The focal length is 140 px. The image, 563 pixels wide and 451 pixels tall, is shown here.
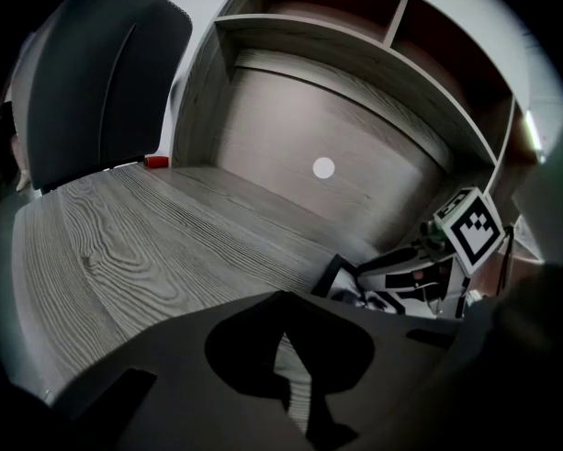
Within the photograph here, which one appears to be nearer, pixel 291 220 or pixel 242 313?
pixel 242 313

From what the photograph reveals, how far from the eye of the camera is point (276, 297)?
9.8 cm

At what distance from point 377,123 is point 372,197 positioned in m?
0.171

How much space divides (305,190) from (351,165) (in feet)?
0.408

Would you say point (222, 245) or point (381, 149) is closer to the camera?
point (222, 245)

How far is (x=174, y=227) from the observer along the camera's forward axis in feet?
0.469

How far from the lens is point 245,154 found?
1.084ft

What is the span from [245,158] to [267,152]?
0.063 meters

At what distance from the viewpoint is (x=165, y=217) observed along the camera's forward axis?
0.486ft

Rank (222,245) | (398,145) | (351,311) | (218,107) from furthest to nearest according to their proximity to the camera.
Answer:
(218,107) > (398,145) > (222,245) > (351,311)

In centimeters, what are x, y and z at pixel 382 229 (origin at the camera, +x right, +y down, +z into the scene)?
(27.4, 1.0, 32.7)

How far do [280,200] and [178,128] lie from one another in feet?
0.923

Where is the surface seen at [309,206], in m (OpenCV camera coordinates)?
(0.071, -0.050, 0.353)

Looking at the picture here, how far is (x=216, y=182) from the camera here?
0.911 feet

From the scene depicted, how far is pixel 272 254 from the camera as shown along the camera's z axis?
17.6 cm

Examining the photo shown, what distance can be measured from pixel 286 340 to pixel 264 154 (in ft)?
1.173

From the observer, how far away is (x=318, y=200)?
1.120 ft

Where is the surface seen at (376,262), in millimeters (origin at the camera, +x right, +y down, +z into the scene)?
(148, 58, 189)

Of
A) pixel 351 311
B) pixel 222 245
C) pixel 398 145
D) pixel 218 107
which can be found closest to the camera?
pixel 351 311

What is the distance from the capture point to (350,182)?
301 millimetres

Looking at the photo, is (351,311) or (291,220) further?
(291,220)

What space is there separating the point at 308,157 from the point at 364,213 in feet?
0.653

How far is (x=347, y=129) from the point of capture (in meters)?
0.250
